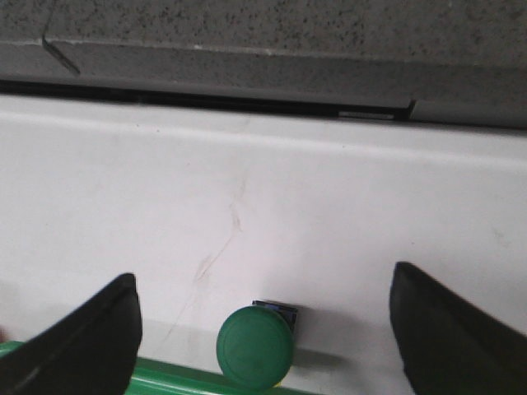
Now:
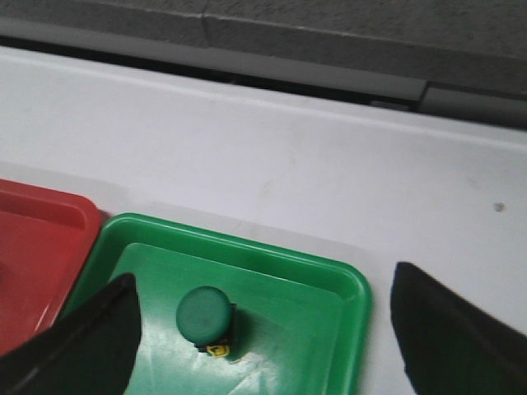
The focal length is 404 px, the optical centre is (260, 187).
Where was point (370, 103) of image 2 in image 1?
[339, 114]
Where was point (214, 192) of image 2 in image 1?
hidden
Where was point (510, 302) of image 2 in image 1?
out of view
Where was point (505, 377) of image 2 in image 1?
on the gripper
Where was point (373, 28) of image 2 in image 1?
[316, 34]
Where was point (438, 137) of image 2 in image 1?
[439, 165]
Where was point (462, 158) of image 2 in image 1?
[476, 196]
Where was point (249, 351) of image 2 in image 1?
out of view
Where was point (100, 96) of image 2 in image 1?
out of view
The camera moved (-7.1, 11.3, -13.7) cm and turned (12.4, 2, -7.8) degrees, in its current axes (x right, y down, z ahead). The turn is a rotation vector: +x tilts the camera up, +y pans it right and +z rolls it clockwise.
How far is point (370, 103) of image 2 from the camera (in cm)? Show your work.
Match in image 1: (339, 114)
Lens distortion: small
With the camera's turn undone = (339, 114) rotated by (-12.4, -2, 7.8) degrees = (327, 212)
Disparity in y = 212 - 103 = 109 px
Pixels from centre = 212 - 187 = 25 px
Depth = (focal length * move down - pixels from centre * move ahead) / disparity = (404 * 11.3 - 25 * (-13.7)) / 109 = (4565.2 - (-342.5)) / 109 = 4907.7 / 109 = 45.0 cm
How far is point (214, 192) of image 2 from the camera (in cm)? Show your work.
Match in image 1: hidden, so can't triangulate
Depth by eye: about 41.1 cm
